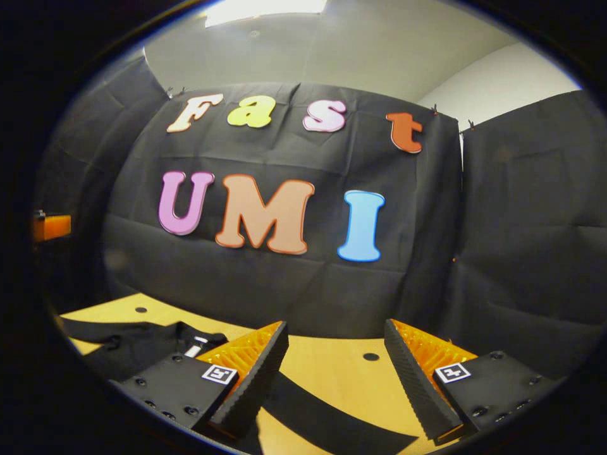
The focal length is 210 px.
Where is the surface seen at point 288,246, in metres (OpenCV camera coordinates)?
(-0.058, 0.077, 0.780)

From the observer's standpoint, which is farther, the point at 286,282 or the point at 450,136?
the point at 450,136

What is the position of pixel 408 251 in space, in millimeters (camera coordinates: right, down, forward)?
(425, 105, 767)

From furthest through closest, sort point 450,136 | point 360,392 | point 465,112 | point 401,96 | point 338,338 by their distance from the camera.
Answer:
point 401,96 → point 465,112 → point 450,136 → point 338,338 → point 360,392

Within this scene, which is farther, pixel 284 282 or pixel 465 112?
pixel 465 112

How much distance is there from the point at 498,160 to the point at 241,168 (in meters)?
1.192

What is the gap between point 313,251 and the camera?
0.777 metres

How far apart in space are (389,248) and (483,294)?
493mm

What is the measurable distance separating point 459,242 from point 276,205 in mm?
844

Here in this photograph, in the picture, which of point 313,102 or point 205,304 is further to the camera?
point 313,102

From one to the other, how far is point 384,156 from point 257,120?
2.071 ft

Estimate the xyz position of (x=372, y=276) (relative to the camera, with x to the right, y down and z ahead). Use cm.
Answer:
(26.8, 21.4, 75.8)

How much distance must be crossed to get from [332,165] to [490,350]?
113.9 cm

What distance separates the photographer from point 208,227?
79.7cm

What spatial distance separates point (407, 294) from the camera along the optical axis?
2.452ft

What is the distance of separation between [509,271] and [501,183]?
0.454m

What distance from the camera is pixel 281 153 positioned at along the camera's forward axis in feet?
2.774

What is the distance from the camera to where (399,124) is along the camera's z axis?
88.1 cm

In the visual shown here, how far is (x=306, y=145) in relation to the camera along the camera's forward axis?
0.854m

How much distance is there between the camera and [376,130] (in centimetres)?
86.9

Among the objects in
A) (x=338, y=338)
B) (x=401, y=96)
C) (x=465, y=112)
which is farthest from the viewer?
(x=401, y=96)

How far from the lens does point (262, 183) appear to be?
820 mm

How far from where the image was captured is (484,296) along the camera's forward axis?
1.874 ft
